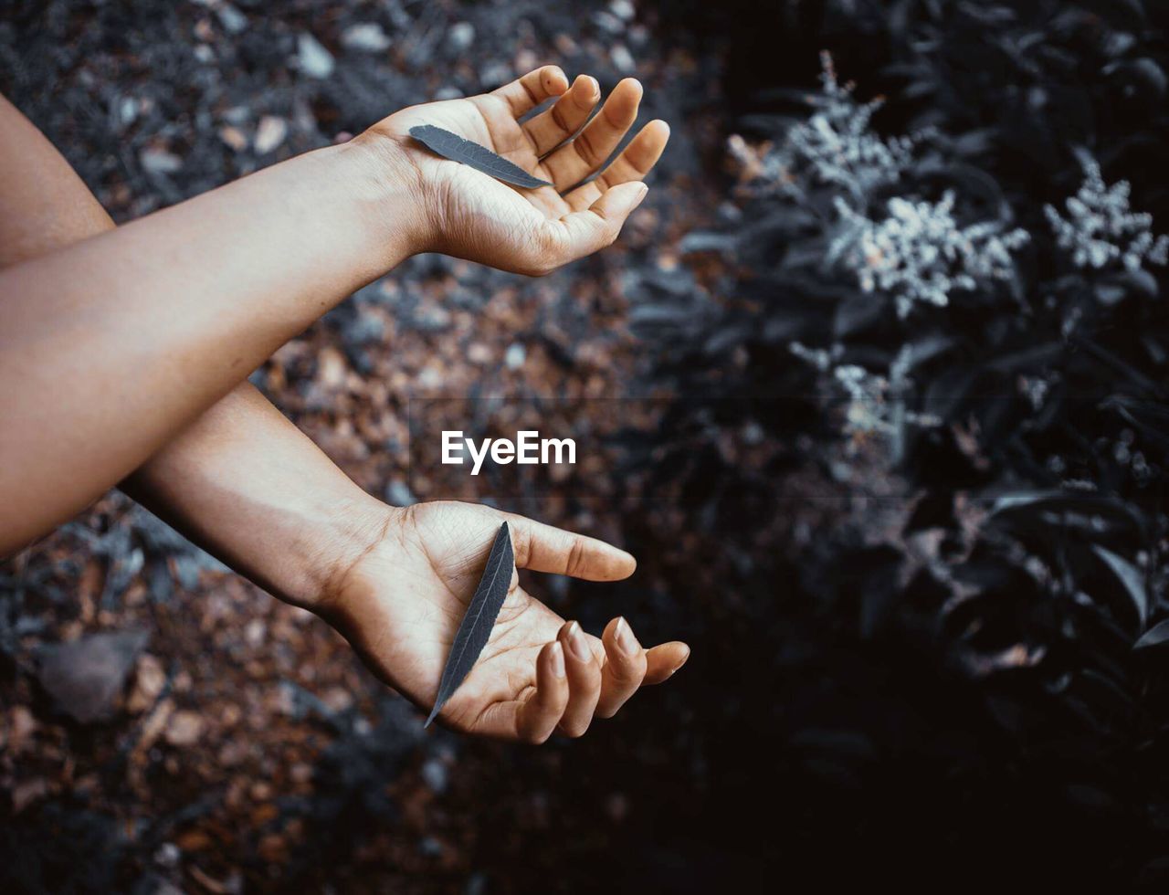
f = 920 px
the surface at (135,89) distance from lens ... 29.7 inches
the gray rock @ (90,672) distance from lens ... 25.2 inches
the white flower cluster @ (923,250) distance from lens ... 18.9 inches
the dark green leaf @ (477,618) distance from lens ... 17.9 inches
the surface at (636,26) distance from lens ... 37.9 inches
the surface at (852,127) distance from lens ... 20.9 inches
